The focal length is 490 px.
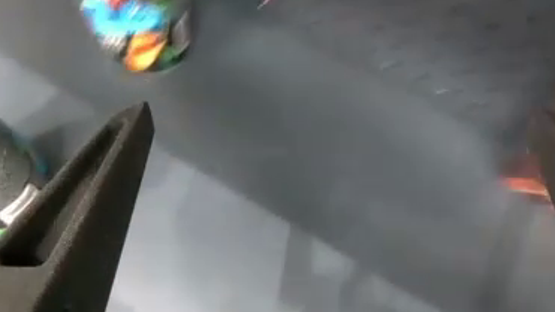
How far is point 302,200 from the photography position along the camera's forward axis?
37.0cm

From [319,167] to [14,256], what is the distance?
12.21 inches

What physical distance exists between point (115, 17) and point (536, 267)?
35.6 centimetres

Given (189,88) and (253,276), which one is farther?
(189,88)

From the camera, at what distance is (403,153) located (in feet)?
1.30

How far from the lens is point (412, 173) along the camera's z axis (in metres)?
0.39

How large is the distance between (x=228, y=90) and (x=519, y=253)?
0.27 metres

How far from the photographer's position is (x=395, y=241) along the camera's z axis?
14.11 inches

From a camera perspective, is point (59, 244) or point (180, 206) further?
point (180, 206)

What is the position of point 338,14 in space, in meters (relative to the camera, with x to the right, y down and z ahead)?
(0.049, -0.113, 0.383)

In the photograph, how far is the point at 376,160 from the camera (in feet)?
1.28

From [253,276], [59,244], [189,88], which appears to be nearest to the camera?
[59,244]

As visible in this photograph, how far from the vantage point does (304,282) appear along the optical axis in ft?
1.12

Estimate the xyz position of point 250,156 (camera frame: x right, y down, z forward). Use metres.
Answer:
(-0.021, 0.000, 0.387)

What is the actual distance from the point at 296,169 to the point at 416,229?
10.2cm

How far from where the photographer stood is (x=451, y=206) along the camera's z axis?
0.37m

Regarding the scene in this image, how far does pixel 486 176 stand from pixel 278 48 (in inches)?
8.34

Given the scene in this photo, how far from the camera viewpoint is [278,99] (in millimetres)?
415

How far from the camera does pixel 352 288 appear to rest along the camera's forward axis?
34.0 cm

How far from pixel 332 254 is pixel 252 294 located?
0.207 ft

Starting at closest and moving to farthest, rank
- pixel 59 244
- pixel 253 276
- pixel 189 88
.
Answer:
pixel 59 244
pixel 253 276
pixel 189 88

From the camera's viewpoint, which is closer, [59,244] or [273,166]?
[59,244]

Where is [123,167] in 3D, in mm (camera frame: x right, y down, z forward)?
(-34, 3, 110)
